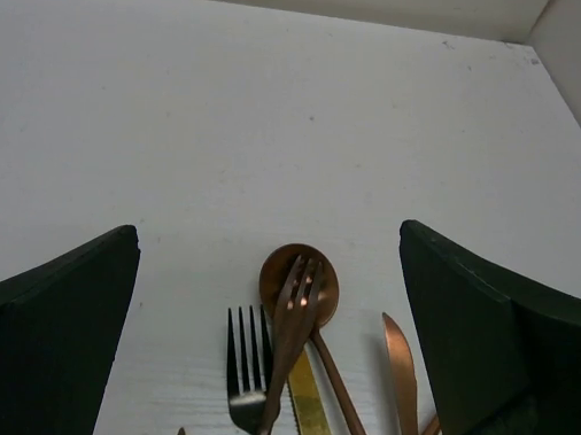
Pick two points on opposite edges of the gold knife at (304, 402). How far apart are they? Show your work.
Actual size ≈ 1.4 cm
Edges: (293, 406), (319, 398)
Size in pixels = √((319 − 293)² + (406 − 398)²) = 27 px
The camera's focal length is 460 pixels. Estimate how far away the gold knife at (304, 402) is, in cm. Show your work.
Depth = focal length × actual size ÷ size in pixels = 460 × 1.4 ÷ 27 = 23.9 cm
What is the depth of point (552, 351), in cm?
6.4
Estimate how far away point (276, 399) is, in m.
0.226
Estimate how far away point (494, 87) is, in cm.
45.4
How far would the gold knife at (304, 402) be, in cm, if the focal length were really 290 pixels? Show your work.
Depth = focal length × actual size ÷ size in pixels = 290 × 1.4 ÷ 27 = 15.0 cm
